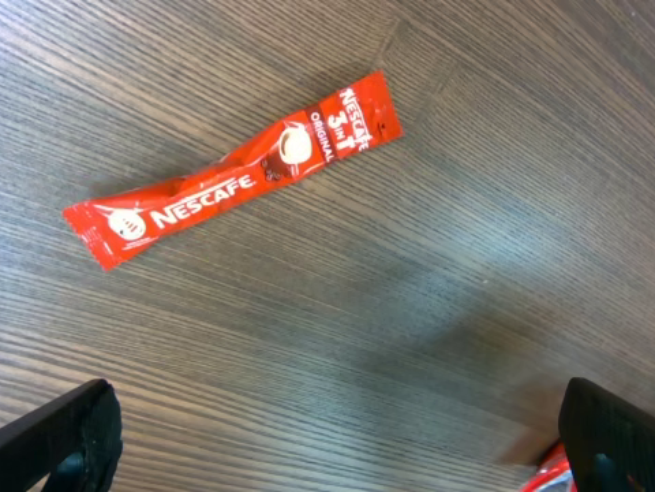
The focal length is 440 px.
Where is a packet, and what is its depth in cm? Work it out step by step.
Location: (350, 123)
Endpoints: (84, 240), (392, 104)
Size in the image = sqrt((392 - 84)^2 + (240 - 104)^2) = 337 px
Real size: about 15.4 cm
Depth = focal length * real size / size in the image = 440 * 15.4 / 337 = 20.1 cm
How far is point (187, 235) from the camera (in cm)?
21.9
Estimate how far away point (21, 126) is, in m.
0.183
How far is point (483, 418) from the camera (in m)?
0.328
